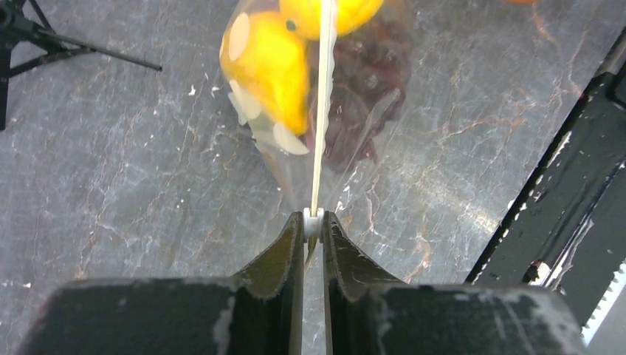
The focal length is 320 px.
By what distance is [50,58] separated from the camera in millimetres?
334

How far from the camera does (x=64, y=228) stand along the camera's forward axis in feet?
1.104

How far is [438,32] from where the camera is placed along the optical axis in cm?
34.4

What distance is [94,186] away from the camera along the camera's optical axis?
33.9 centimetres

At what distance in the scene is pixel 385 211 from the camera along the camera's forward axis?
332mm

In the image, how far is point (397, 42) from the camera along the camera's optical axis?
343 millimetres

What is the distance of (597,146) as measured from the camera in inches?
13.05

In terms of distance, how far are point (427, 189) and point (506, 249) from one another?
10.1 centimetres

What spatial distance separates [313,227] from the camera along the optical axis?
121 millimetres

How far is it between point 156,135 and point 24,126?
0.147 m

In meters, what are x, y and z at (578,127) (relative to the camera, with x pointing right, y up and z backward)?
(0.275, 0.054, -0.334)

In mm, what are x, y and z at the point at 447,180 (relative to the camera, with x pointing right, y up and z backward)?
(136, -2, -334)

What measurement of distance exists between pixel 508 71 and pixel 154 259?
16.77 inches

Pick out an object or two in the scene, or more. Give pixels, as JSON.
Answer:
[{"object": "zipper strip", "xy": [322, 103]}]

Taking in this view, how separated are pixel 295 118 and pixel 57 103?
29.4cm
